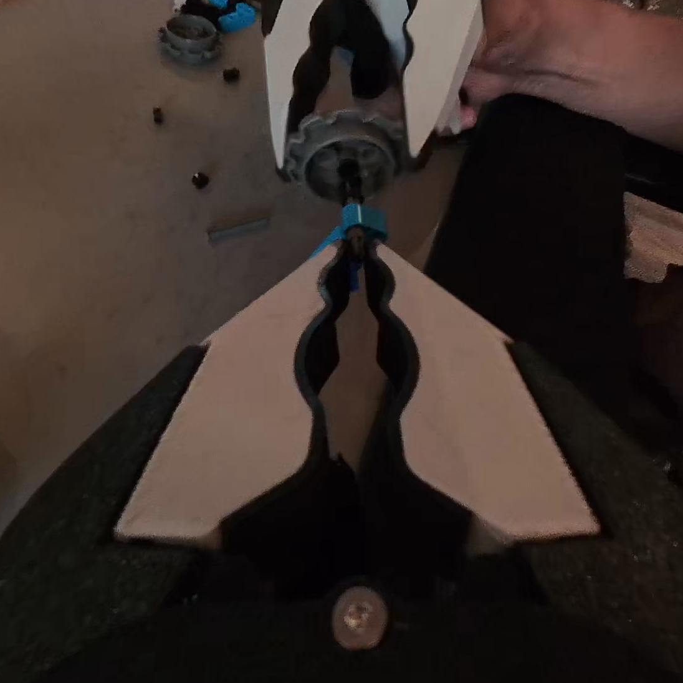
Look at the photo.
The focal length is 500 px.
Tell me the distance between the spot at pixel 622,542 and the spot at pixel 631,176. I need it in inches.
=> 13.6 inches
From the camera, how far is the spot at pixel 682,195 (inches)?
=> 12.9 inches
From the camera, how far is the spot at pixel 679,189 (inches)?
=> 12.8 inches
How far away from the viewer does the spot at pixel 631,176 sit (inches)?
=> 13.0 inches
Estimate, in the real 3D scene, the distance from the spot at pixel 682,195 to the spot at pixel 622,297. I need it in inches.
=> 6.0 inches
